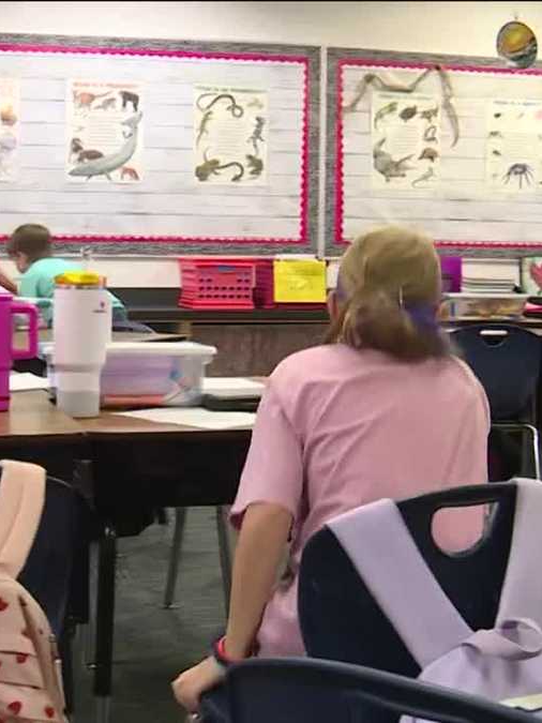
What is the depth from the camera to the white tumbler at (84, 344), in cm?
218.6
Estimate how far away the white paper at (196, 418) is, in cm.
218.2
